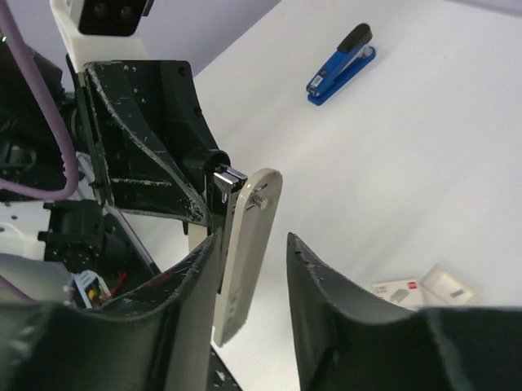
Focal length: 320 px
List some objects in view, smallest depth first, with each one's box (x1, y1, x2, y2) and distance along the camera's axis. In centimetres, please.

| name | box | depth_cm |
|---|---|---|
| white card | [370, 279, 425, 310] | 36.8 |
| blue stapler | [307, 24, 376, 105] | 53.6 |

